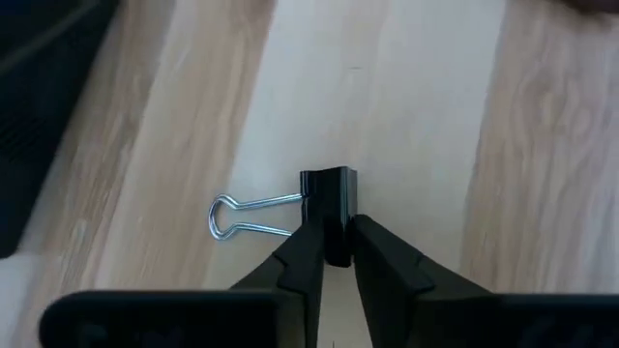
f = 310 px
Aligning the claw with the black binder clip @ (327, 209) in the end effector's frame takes 5 millimeters to the left and 10 millimeters up.
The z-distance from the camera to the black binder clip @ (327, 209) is 103 millimeters.
